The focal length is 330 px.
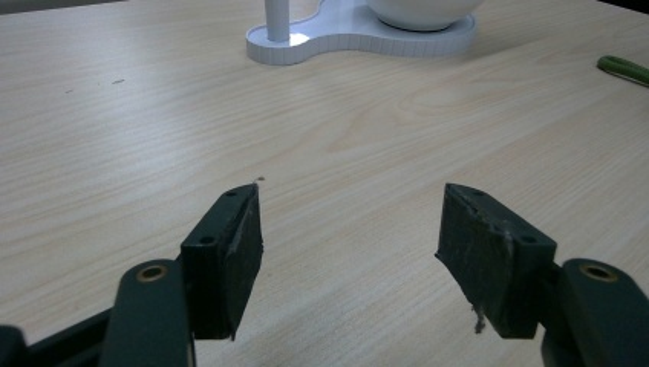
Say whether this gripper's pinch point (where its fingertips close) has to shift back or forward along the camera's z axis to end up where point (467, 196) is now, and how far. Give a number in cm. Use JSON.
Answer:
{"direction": "back", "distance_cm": 2.2}

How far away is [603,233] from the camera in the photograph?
16.7 centimetres

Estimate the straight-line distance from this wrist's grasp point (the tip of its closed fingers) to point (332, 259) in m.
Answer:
0.043

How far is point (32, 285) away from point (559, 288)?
0.172 m

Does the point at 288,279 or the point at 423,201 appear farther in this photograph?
the point at 423,201

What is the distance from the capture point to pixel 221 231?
0.234 ft

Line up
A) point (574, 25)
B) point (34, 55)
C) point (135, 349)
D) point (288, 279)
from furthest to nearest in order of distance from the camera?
1. point (574, 25)
2. point (34, 55)
3. point (288, 279)
4. point (135, 349)

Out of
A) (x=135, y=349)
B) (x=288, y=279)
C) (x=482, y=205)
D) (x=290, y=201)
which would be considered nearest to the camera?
(x=135, y=349)

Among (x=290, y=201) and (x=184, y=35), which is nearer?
(x=290, y=201)

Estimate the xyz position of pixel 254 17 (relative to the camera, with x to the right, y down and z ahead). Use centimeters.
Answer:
(-7.5, -18.3, 36.6)

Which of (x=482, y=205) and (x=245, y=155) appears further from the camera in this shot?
(x=245, y=155)

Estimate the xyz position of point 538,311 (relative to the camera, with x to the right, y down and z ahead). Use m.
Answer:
(0.045, 0.027, 0.069)

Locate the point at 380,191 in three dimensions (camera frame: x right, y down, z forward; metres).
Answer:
(0.031, 0.005, 0.178)

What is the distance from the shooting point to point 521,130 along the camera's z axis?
0.229 m

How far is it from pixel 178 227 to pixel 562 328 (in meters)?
0.144

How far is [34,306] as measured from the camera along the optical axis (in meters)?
0.122

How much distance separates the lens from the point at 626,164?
0.209 m

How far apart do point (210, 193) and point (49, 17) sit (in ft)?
1.081

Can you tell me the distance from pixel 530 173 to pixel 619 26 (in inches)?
13.95

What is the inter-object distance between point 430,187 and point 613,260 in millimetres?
89

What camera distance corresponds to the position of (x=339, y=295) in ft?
0.434

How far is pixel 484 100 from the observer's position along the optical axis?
257mm

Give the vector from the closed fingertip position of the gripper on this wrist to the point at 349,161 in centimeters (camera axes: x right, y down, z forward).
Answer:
(0.5, -1.9, 8.3)

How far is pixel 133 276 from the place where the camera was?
6.4cm

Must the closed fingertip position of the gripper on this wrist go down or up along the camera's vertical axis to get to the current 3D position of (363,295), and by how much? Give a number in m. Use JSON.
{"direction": "down", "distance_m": 0.039}

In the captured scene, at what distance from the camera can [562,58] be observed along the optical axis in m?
0.320

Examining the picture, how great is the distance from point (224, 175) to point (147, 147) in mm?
54
